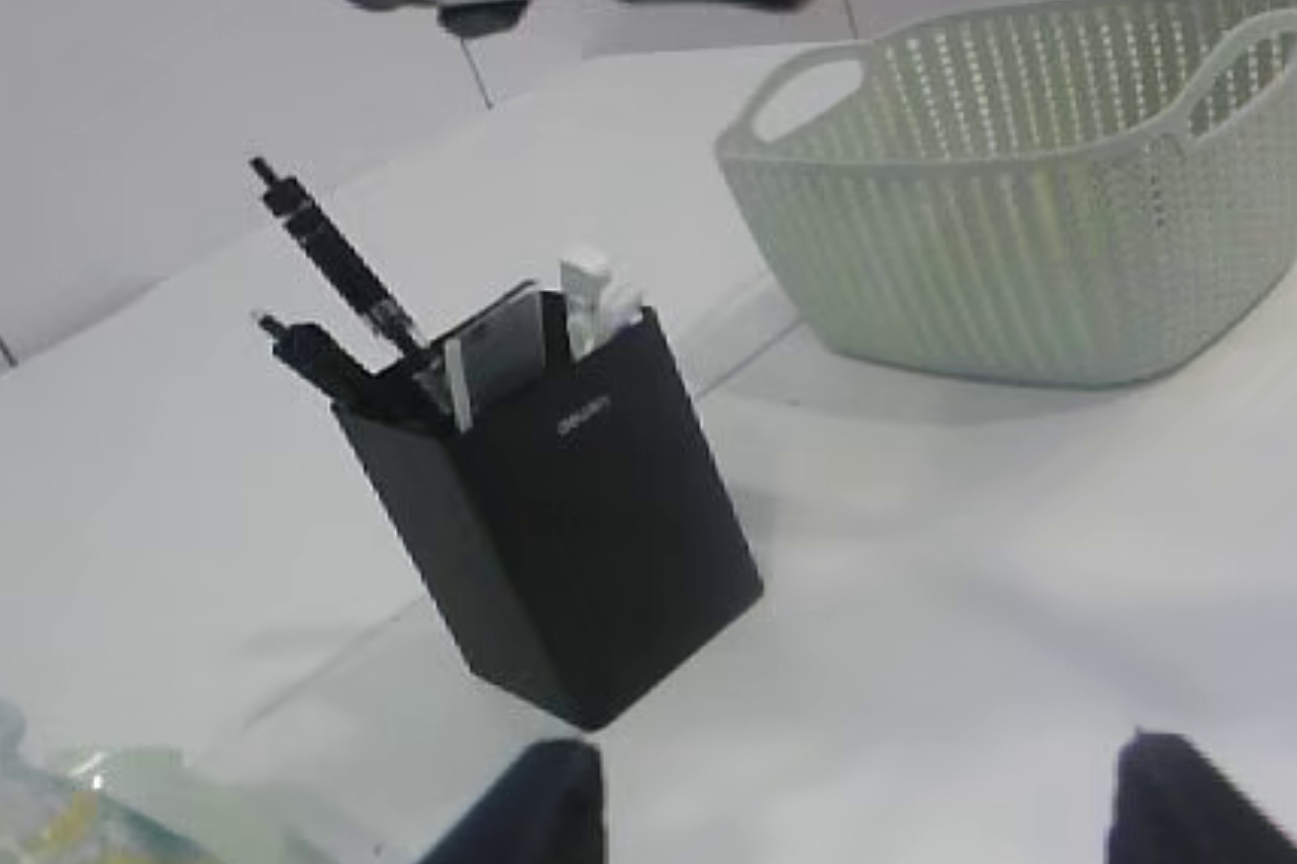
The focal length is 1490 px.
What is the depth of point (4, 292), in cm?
99.2
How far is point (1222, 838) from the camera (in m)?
0.10
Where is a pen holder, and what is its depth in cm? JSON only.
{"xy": [571, 532], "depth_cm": 42.2}
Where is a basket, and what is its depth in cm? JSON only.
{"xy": [1056, 189], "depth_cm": 46.7}
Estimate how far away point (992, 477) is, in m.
0.50
